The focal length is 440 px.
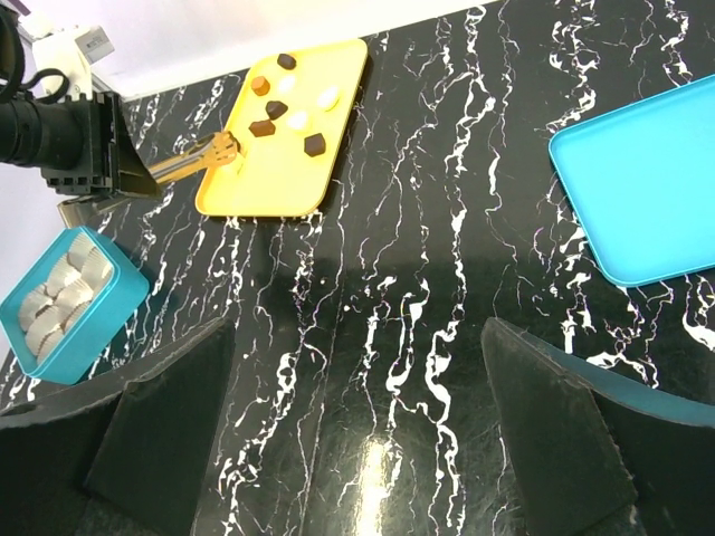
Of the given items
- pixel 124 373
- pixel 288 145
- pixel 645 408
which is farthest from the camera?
pixel 288 145

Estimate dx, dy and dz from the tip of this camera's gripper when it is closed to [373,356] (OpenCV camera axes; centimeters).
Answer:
(1.4, 6.7, 30.3)

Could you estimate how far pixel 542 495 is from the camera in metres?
0.102

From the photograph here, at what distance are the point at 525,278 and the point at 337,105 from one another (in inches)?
14.50

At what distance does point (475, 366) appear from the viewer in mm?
408

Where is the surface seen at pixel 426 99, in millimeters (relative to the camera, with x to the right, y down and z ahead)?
(84, -226, 568)

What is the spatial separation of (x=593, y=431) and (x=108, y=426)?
0.087 metres

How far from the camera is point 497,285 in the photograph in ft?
1.416

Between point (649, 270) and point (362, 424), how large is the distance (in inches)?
11.72

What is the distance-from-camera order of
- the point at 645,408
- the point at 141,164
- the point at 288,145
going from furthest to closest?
1. the point at 288,145
2. the point at 141,164
3. the point at 645,408

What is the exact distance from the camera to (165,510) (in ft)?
0.324

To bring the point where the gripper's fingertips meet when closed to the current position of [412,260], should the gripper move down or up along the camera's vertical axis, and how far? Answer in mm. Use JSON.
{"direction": "up", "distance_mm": 33}

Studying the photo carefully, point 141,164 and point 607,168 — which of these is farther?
point 141,164

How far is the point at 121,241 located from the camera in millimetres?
702

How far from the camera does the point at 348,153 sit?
1.915ft

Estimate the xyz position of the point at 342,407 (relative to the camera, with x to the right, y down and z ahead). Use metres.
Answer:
(-0.020, 0.136, 0.443)

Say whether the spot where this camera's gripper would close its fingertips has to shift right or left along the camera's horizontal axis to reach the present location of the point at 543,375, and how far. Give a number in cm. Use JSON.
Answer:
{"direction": "right", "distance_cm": 4.3}

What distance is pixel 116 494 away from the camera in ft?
0.261

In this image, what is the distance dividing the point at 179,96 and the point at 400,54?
441mm

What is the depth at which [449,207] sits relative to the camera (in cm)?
48.9

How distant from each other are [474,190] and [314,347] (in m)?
0.249

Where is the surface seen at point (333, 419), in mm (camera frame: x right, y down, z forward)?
(-29, 148, 441)

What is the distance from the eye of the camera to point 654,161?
1.372ft

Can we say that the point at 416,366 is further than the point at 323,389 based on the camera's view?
No

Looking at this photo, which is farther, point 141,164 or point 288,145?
point 288,145

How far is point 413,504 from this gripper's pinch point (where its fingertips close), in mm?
300

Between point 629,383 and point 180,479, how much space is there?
10.4 centimetres
